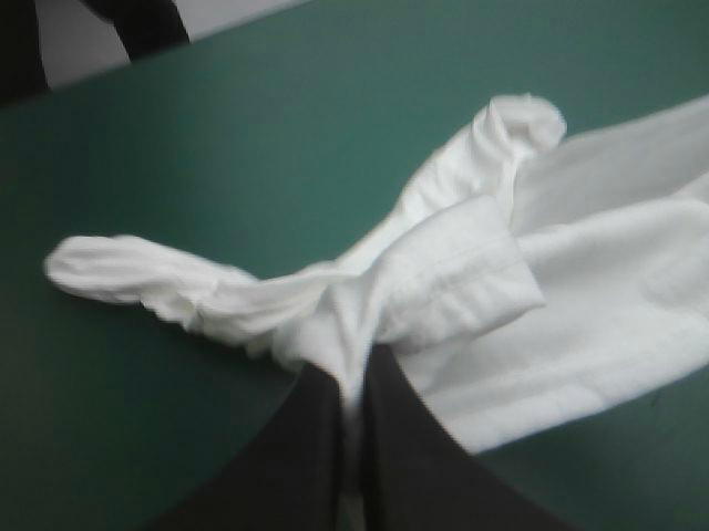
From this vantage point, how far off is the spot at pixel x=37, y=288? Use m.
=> around 0.495 m
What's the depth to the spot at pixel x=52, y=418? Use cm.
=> around 44.7 cm
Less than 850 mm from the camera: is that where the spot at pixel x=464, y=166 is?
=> yep
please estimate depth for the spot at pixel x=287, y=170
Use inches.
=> around 21.4 in
